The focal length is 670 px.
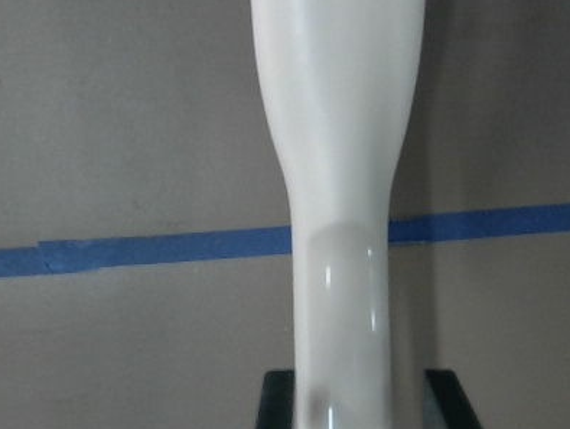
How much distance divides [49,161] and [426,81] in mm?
118

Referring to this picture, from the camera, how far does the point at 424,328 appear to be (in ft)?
0.758

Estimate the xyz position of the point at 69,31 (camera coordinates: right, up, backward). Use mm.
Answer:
(-62, 53, -193)

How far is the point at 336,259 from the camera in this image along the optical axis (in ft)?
0.467

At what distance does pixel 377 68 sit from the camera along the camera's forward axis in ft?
0.433

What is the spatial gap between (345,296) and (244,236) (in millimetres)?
79

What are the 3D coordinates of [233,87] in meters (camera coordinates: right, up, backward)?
(-0.016, 0.038, -0.199)

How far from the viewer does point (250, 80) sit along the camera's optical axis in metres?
0.198

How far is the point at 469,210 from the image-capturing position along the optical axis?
0.215 m

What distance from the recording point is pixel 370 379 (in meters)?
0.146

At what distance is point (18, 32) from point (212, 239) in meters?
0.085

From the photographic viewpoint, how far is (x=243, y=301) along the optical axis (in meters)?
0.226

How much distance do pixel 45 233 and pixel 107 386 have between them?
0.193 ft

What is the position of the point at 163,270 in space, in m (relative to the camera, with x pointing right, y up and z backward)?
(-0.039, -0.018, -0.221)

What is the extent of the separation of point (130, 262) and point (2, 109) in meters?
0.061

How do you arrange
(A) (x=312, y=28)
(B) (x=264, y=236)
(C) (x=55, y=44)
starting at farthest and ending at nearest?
(B) (x=264, y=236), (C) (x=55, y=44), (A) (x=312, y=28)

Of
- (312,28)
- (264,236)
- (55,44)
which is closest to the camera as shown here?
(312,28)

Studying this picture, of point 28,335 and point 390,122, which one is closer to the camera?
point 390,122

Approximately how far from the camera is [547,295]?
228mm

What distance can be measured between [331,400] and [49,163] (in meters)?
0.117

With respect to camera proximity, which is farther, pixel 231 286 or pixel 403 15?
pixel 231 286

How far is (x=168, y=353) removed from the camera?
0.232 metres

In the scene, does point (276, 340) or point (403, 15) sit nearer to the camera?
point (403, 15)
